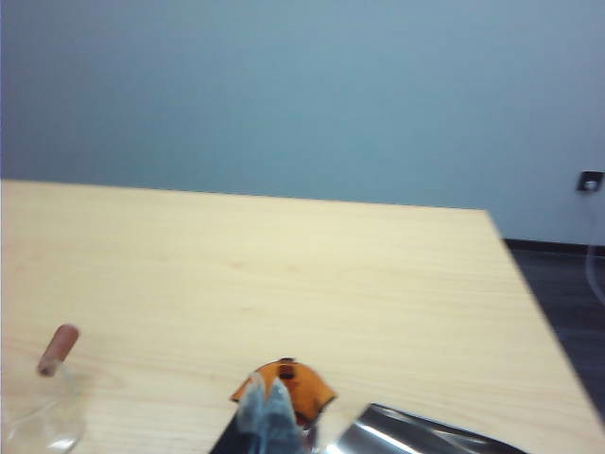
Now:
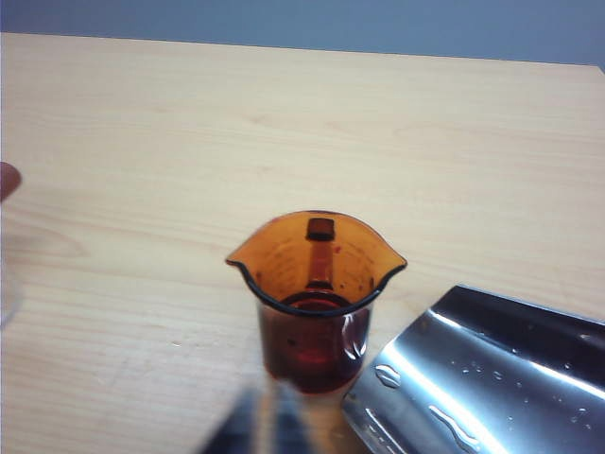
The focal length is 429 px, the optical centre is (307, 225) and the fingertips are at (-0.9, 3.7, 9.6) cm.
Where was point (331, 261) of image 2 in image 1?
[294, 393]
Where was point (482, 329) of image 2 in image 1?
[388, 434]
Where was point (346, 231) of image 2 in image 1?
[301, 373]
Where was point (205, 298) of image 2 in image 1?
[210, 417]
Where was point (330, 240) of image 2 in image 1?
[292, 379]
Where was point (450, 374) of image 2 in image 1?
out of view
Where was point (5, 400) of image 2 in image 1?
out of view
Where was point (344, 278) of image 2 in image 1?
[302, 404]
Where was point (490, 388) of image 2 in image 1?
out of view
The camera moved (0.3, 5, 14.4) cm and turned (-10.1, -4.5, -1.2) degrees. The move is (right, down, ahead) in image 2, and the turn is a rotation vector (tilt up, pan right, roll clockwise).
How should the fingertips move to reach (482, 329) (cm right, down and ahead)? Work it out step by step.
Same point in image 1: (388, 434)
Lens distortion: small
Corrected for the turn = (388, 434) rotated by (10.1, 4.5, 1.2) degrees = (413, 351)
Parallax in x = 413 − 482 = -69 px
Pixels from centre = 413 − 307 = 106 px
Depth = (focal length × move right − pixels from centre × move ahead) ÷ parallax = (429 × 0.3 − 106 × 14.4) ÷ (-69) = (128.7 − 1526.4) ÷ (-69) = -1397.7 ÷ (-69) = 20.3 cm
Right of the camera = (x − centre x) × depth ÷ focal length = (482 − 307) × 20.3 ÷ 429 = 8.3 cm
Down from the camera = (y − centre y) × depth ÷ focal length = (329 − 225) × 20.3 ÷ 429 = 4.9 cm
Offset = (right, down, depth) − fingertips = (8.3, 4.9, 20.3) − (-0.9, 3.7, 9.6) = (9.2, 1.2, 10.7) cm
Is that point where the fingertips would close? no
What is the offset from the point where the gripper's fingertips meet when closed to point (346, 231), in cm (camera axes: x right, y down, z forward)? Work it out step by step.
Same point in image 1: (301, 373)
Lens distortion: small
Corrected for the turn = (301, 373) rotated by (10.1, 4.5, 1.2) degrees = (332, 293)
Parallax in y = 293 − 231 = 62 px
Pixels from centre = 293 − 225 = 68 px
Depth = (focal length × move down − pixels from centre × move ahead) ÷ parallax = (429 × 5 − 68 × 14.4) ÷ 62 = (2145 − 979.2) ÷ 62 = 1165.8 ÷ 62 = 18.8 cm
Right of the camera = (x − centre x) × depth ÷ focal length = (346 − 307) × 18.8 ÷ 429 = 1.7 cm
Down from the camera = (y − centre y) × depth ÷ focal length = (231 − 225) × 18.8 ÷ 429 = 0.3 cm
Offset = (right, down, depth) − fingertips = (1.7, 0.3, 18.8) − (-0.9, 3.7, 9.6) = (2.6, -3.4, 9.2) cm
Is that point where the fingertips would close? no
